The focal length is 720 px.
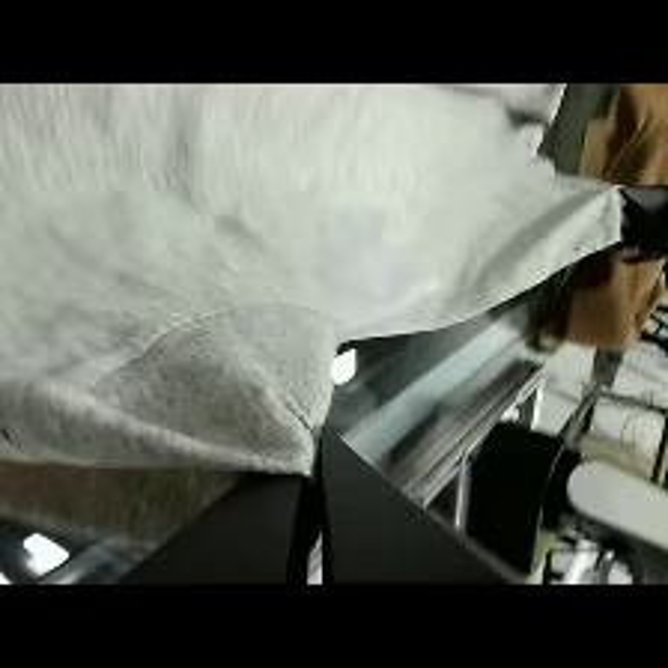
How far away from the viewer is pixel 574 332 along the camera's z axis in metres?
0.819

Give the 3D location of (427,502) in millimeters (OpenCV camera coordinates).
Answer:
(100, 134, 612)

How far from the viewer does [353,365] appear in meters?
0.480

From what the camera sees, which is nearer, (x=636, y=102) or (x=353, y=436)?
(x=353, y=436)

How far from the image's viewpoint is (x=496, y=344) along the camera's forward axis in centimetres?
71.9

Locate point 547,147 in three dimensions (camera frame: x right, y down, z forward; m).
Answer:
(0.218, -0.183, 0.661)

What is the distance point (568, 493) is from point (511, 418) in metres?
0.127

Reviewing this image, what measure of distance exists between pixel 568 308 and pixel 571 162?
16.4cm

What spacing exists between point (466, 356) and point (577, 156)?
26.6 centimetres

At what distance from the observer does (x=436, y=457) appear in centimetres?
64.7

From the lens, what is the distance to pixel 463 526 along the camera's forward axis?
0.718 metres

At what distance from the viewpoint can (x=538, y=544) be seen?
0.683m

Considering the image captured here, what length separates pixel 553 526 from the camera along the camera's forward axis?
68.3cm

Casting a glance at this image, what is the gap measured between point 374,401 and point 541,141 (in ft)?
0.998

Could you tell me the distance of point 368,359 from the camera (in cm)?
49.6

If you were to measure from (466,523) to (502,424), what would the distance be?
0.105 meters

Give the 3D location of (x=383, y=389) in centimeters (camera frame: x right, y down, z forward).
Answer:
(5.3, 3.2, 52.9)

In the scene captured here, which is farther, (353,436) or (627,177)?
(627,177)

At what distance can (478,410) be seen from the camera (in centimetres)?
72.0

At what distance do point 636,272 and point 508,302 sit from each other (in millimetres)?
189
